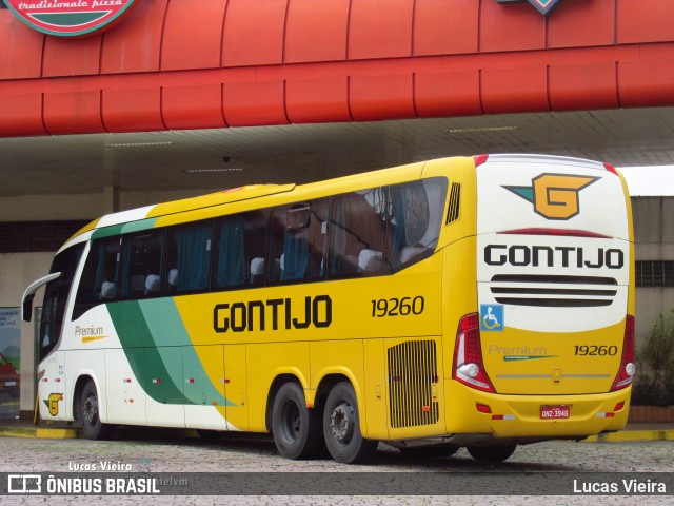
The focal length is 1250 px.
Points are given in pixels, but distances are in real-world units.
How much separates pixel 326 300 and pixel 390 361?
148cm

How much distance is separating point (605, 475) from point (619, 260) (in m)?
2.42

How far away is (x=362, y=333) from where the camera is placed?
48.0 ft

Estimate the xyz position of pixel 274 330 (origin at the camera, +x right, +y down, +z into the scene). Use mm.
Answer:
(-816, 1008, 16250)

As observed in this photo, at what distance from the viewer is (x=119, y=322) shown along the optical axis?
784 inches

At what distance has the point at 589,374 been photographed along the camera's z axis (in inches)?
543

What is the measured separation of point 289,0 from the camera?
68.9ft

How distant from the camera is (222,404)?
686 inches

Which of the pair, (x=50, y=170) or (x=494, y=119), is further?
(x=50, y=170)

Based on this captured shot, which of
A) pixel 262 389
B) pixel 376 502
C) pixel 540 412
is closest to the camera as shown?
pixel 376 502

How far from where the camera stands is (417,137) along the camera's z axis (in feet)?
73.4

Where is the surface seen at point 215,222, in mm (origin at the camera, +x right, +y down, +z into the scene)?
(-1733, -428, 17781)

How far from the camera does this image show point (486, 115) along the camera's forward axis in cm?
2012

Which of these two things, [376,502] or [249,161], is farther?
[249,161]

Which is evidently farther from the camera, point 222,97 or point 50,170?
point 50,170

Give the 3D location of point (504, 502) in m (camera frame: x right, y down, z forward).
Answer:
(1.49, 2.20, 11.05)

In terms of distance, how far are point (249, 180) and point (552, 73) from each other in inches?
394

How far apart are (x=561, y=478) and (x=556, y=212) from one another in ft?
9.43

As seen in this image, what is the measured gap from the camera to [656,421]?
982 inches

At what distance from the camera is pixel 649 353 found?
84.2 ft

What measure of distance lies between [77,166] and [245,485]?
1449cm

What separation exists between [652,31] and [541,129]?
10.3ft

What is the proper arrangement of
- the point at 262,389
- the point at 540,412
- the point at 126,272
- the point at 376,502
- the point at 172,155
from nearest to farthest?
the point at 376,502, the point at 540,412, the point at 262,389, the point at 126,272, the point at 172,155
